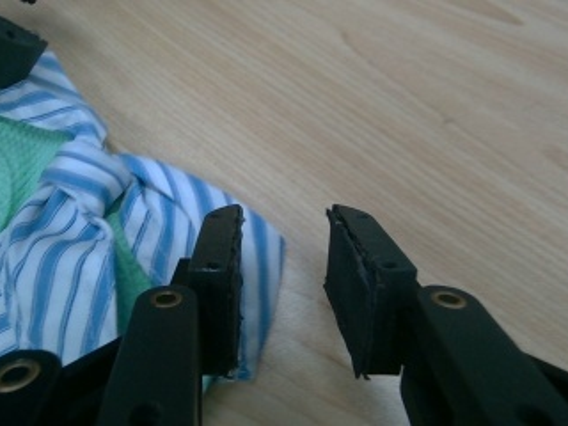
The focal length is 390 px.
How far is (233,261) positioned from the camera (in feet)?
0.25

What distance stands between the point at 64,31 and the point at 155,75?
5.2 cm

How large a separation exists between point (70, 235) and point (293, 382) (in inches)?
3.19

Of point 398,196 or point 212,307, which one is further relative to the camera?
point 398,196

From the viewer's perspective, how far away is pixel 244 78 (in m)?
0.15

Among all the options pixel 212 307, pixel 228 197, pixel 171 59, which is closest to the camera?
pixel 212 307

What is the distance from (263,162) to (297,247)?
3.4 cm

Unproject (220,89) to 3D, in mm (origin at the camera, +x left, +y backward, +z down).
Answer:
(25, -153, -49)

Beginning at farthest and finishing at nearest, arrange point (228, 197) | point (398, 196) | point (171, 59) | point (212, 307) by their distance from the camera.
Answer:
point (171, 59) > point (398, 196) > point (228, 197) > point (212, 307)

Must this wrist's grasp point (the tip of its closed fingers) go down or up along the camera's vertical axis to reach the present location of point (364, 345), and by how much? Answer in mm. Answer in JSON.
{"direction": "down", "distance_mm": 19}

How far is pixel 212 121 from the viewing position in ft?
0.48

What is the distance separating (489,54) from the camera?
0.16m

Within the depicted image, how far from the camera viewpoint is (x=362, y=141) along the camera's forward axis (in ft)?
0.47

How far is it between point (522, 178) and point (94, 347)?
0.14 meters

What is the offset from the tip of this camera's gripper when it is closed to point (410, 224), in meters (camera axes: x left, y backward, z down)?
(-0.042, -0.019, -0.003)

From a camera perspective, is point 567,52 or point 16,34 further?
point 567,52

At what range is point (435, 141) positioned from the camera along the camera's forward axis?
145 millimetres

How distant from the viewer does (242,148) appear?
0.466ft

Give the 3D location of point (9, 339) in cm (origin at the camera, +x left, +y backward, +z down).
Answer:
(6.8, -9.0, 3.2)

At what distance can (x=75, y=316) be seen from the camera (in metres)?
0.09

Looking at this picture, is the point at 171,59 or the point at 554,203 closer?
the point at 554,203

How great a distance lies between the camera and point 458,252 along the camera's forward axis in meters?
0.13

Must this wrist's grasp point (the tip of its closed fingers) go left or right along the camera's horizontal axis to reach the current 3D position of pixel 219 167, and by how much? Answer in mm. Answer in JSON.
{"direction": "left", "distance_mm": 23}

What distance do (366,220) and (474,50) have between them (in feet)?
0.38

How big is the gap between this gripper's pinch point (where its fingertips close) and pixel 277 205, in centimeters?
2.3

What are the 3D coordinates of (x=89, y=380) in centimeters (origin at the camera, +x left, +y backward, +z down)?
(3.1, -6.0, 2.7)

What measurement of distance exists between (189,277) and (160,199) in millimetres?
38
